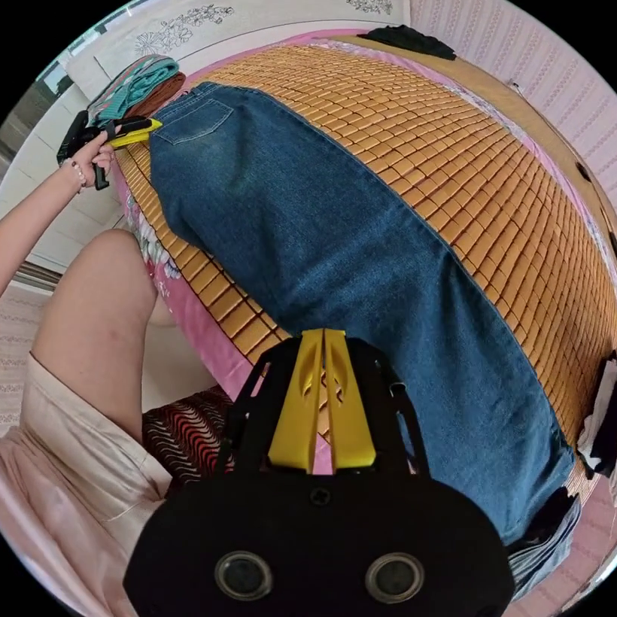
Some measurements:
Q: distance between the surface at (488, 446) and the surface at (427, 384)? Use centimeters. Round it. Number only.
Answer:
15
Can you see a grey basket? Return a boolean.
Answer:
False
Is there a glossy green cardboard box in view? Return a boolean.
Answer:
False
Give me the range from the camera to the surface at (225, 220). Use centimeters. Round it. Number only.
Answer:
26
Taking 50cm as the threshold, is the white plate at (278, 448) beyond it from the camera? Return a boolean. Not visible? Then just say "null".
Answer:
null
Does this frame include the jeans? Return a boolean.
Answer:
True
